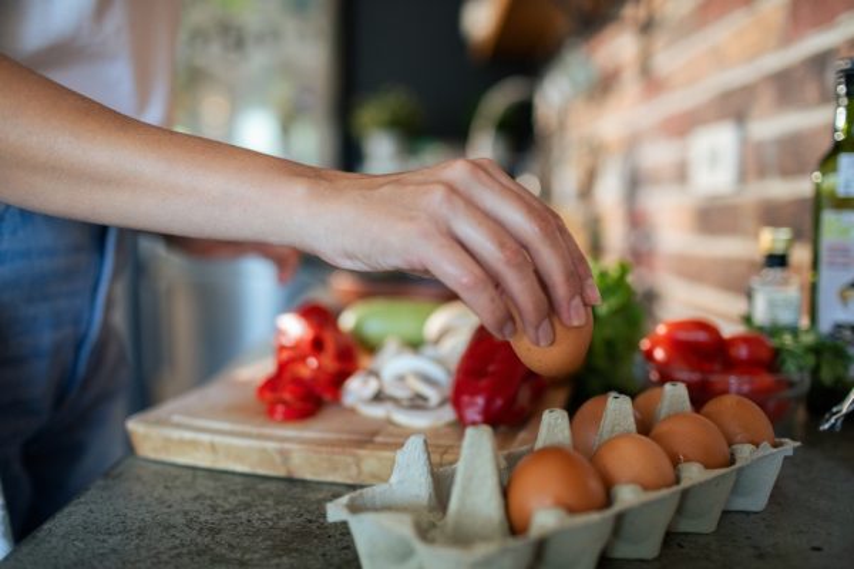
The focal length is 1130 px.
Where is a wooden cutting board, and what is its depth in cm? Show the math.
Pixel: (293, 445)
Endpoints: (127, 424), (533, 441)
Size in pixels = sqrt((533 - 127)^2 + (441 - 424)^2) = 406 px
Actual size ≈ 27.4 cm
Distance from the camera = focal length * actual size / size in pixels = 1130 * 27.4 / 406 = 76.3 cm
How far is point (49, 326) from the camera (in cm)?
81.8
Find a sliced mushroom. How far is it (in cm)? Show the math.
Pixel: (414, 367)
Endpoints: (383, 366), (450, 374)
Size in pixels = sqrt((450 - 383)^2 + (374 - 366)^2) = 67 px
Actual size ≈ 5.1 cm
Distance from the camera = focal length * actual size / size in pixels = 1130 * 5.1 / 67 = 86.0 cm
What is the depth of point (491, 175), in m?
0.596
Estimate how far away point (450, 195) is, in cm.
58.6
